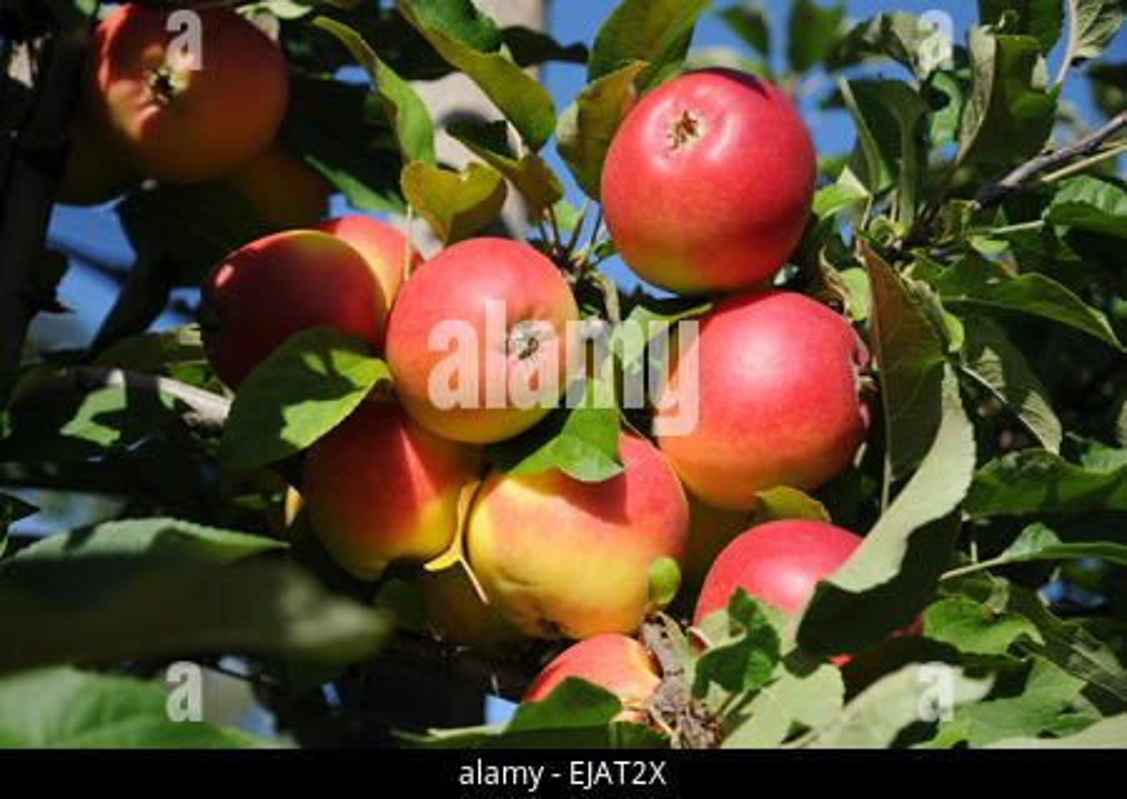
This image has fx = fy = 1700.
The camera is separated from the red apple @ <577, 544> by 54.4 cm.
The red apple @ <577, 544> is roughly 7.1 cm across.
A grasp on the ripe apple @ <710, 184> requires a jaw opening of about 7.5 cm.
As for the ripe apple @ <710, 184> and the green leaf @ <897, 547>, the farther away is the ripe apple.
